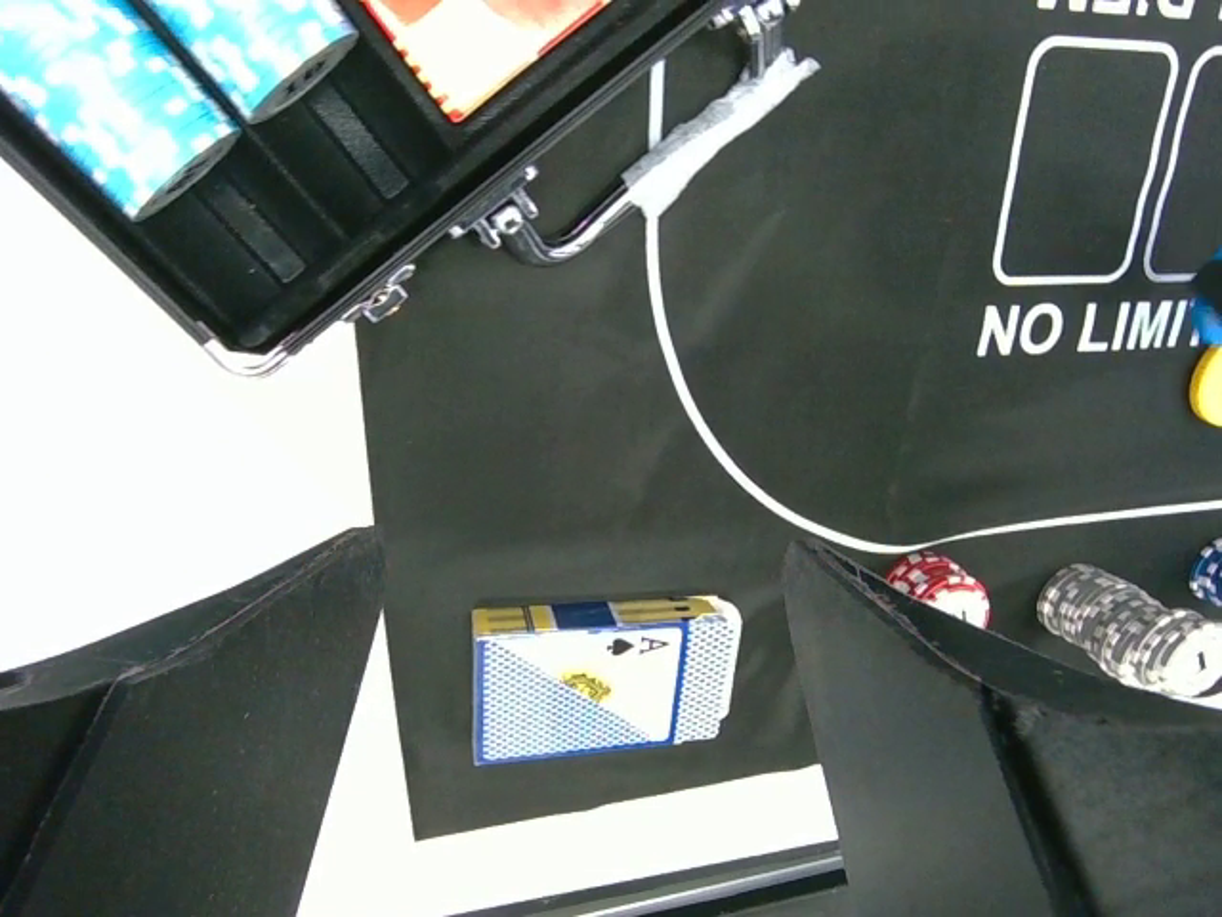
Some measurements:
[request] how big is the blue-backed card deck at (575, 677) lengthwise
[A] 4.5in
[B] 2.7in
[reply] A
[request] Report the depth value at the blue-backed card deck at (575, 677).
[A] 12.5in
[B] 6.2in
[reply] A
